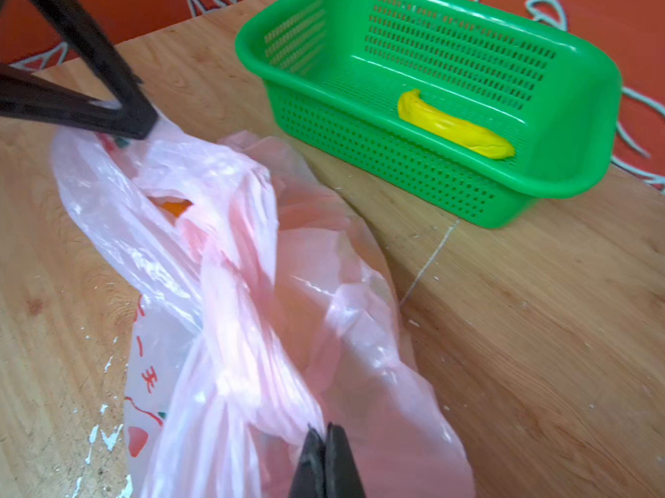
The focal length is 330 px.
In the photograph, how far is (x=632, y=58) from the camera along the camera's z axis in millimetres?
399

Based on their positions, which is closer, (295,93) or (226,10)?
(295,93)

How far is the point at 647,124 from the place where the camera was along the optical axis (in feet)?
1.37

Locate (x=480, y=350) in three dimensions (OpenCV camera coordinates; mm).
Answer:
(128, 83, 289)

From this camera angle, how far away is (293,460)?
107mm

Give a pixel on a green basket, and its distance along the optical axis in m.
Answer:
(581,122), 0.346 m

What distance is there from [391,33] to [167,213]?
0.46 meters

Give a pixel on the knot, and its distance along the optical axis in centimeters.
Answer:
(239, 322), 10.4 centimeters

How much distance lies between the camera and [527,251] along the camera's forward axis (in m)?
0.35

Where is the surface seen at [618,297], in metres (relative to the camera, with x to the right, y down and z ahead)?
(0.278, 0.045, 0.327)

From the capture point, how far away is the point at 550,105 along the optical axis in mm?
421

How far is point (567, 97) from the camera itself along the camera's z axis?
402mm

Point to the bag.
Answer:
(350,328)

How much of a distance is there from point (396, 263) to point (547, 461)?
0.608 feet

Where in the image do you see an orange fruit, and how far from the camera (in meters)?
(170, 207), 0.145 meters

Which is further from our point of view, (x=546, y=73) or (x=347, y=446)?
(x=546, y=73)

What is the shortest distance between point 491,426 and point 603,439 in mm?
88

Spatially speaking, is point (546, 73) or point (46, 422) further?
point (546, 73)

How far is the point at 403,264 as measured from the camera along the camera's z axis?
330mm

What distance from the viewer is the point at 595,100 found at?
350 millimetres

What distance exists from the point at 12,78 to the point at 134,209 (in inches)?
2.60
